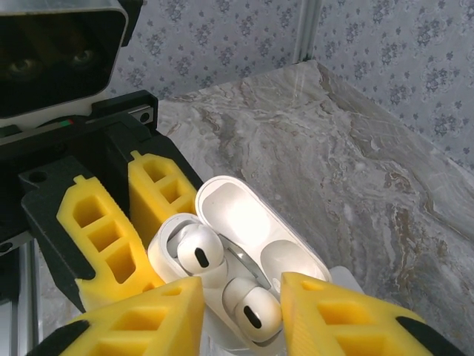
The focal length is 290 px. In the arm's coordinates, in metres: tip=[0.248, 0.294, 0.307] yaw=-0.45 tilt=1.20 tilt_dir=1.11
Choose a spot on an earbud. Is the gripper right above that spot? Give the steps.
Earbud: at (255, 309)
Going straight down, the gripper lands at: (241, 293)
Gap right in the picture ≈ 0.005 m
Gap up in the picture ≈ -0.005 m
Picture right, in the arm's axes = (cos(yaw), sin(yaw)) = (cos(-0.45), sin(-0.45)) = (0.900, -0.435)
Picture up, in the arm's axes = (-sin(yaw), cos(yaw)) = (0.435, 0.900)
Move = gap right × picture right + gap up × picture up = 0.005 × (0.900, -0.435) + (-0.005) × (0.435, 0.900) = (0.002, -0.007) m
New position = tip + move = (0.248, 0.294) + (0.002, -0.007) = (0.250, 0.287) m
Distance to move = √(0.002² + (-0.007)²) = 0.007 m
Lined up (within 0.02 m)? 0.007 < 0.02, so yes
